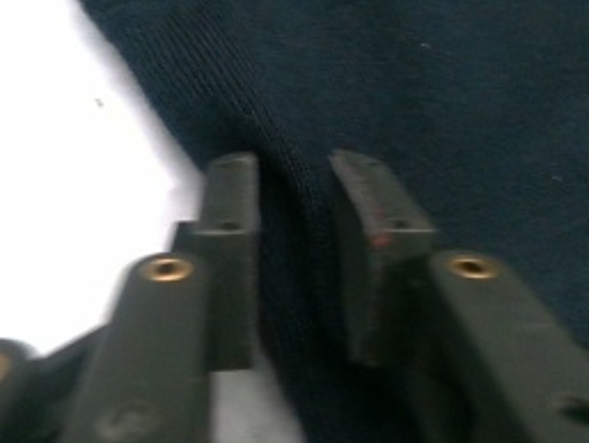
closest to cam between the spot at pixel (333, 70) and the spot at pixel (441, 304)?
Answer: spot at pixel (441, 304)
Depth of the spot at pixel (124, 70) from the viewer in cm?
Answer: 12.4
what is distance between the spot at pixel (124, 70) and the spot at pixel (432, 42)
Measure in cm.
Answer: 8.9
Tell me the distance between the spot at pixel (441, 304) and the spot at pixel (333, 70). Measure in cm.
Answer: 8.6
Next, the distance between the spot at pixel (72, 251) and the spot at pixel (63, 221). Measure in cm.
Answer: 0.8
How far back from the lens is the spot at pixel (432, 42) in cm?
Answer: 15.0
